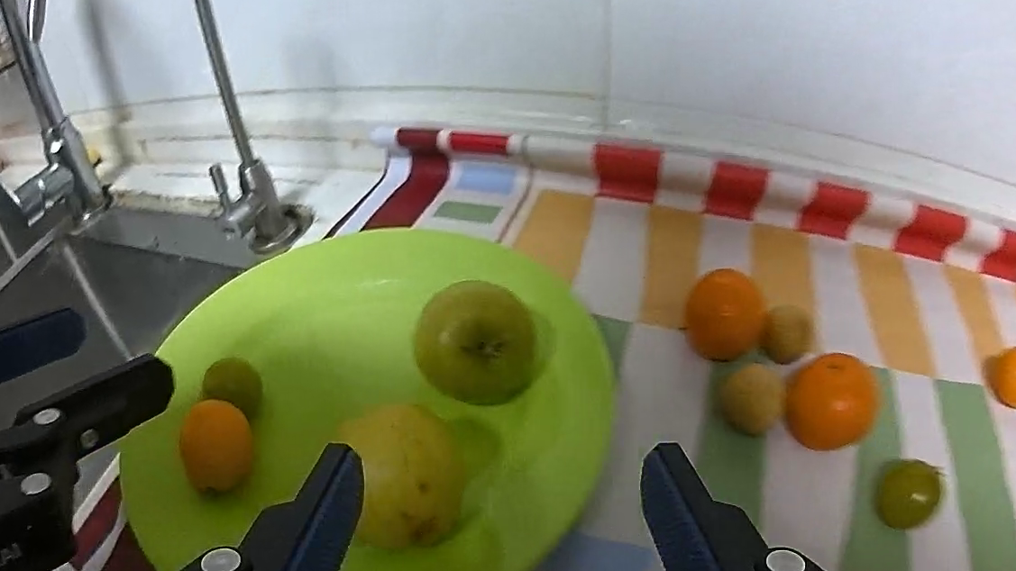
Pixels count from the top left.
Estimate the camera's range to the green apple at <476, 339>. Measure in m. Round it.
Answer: 0.21m
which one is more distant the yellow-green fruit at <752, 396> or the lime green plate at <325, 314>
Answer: the lime green plate
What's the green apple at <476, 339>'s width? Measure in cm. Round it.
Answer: 5cm
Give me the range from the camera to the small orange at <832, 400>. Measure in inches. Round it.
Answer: 7in
